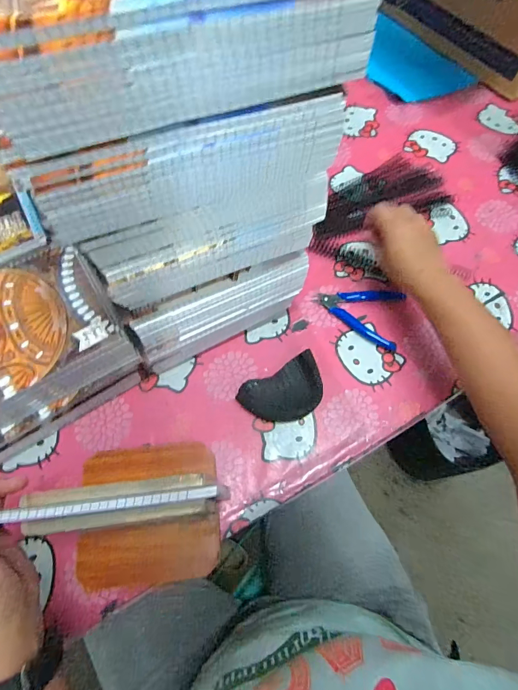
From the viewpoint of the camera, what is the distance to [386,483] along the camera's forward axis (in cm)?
123.1

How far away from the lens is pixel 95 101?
7.14 inches

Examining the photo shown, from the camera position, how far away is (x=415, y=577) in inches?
43.40

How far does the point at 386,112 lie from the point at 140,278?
0.603 metres

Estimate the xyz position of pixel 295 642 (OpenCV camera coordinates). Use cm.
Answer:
(3.1, 25.2, 31.0)

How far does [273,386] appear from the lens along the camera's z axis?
1.469 ft

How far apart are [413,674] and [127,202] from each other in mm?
341

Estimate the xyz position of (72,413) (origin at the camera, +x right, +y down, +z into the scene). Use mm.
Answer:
(-217, 80, 426)

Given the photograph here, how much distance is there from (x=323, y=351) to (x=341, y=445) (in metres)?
0.120

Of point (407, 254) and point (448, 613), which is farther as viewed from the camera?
point (448, 613)

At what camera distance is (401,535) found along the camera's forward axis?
116.5 cm

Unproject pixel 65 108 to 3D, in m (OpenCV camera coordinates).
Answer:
(-0.095, -0.116, 0.180)

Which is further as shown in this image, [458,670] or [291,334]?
[291,334]

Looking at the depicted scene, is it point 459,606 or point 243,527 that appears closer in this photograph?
point 243,527

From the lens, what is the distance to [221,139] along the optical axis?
0.728ft

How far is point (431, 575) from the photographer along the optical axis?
3.527 ft

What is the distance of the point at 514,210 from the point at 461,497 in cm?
83.3

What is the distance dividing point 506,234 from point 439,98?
31.6 centimetres

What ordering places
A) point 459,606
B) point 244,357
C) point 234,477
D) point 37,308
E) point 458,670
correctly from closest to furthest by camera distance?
point 458,670 < point 37,308 < point 234,477 < point 244,357 < point 459,606

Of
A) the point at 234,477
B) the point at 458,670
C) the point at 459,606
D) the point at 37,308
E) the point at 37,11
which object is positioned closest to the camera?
the point at 37,11

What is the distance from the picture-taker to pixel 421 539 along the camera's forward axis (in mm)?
1121

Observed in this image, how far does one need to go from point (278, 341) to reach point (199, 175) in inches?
10.76

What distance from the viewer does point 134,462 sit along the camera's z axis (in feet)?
1.377
